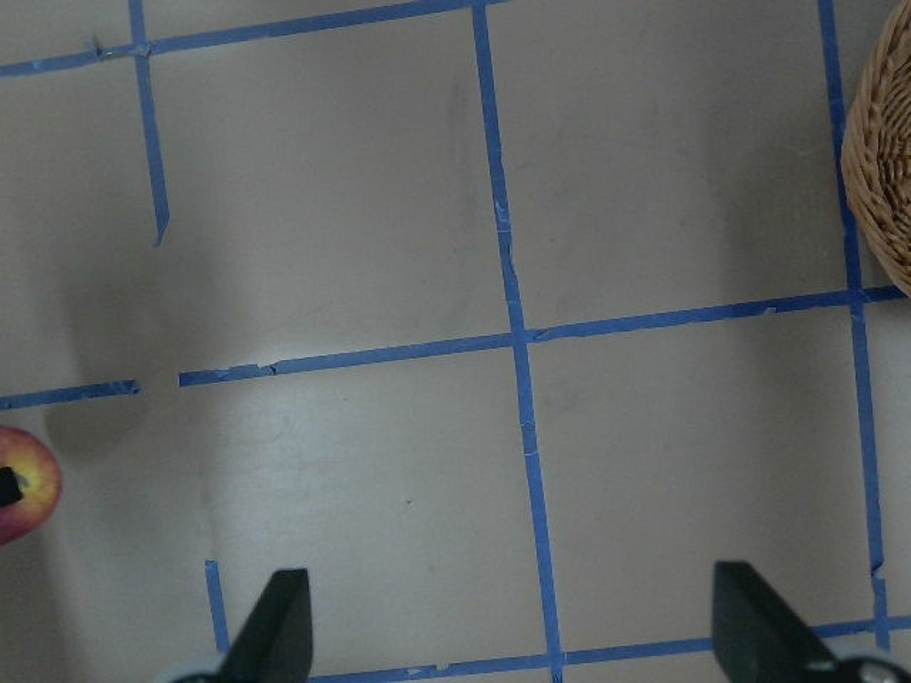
**How far away is the red apple from the hand's fingertips?
A) 389 millimetres B) 679 millimetres**
A)

